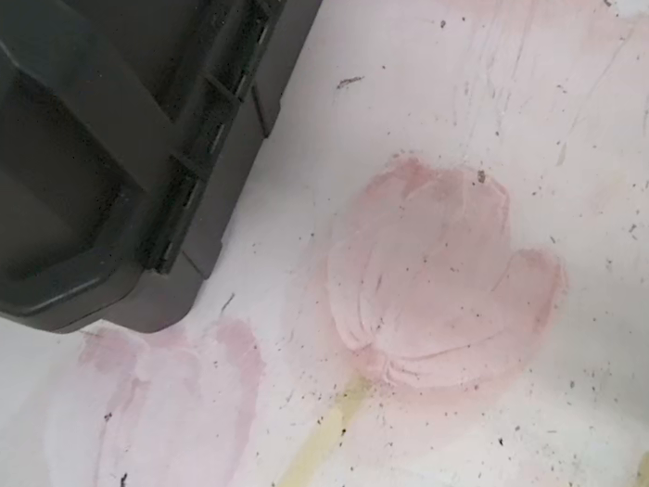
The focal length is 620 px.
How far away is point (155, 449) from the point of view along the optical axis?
27.7cm

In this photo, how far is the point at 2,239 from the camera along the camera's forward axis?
0.541 feet

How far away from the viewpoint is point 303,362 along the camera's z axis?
0.281 metres

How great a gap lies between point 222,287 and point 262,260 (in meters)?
0.021

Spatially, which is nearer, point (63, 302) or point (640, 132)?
point (63, 302)

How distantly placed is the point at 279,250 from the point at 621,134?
18.2 centimetres

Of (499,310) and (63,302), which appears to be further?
(499,310)

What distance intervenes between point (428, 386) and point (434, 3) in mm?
192

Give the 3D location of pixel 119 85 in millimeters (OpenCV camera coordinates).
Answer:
(-48, -36, 160)

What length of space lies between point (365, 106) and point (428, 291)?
0.314 ft

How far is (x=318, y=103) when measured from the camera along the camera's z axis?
0.319 m

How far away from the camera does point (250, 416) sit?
0.908ft

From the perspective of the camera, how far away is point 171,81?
0.196 meters

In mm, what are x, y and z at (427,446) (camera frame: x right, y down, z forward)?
(46, 81, 267)

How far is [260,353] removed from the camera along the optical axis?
284 mm

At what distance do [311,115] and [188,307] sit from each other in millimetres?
106

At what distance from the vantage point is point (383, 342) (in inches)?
11.06

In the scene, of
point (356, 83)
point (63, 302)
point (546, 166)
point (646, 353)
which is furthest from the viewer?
point (356, 83)

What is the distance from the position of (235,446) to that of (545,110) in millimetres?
211

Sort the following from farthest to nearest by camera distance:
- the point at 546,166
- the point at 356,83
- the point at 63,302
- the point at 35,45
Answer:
the point at 356,83, the point at 546,166, the point at 63,302, the point at 35,45

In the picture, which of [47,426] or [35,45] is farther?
[47,426]

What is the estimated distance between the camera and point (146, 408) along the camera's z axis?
0.282m

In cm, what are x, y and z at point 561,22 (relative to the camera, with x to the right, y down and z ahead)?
(13.1, -11.4, 32.3)
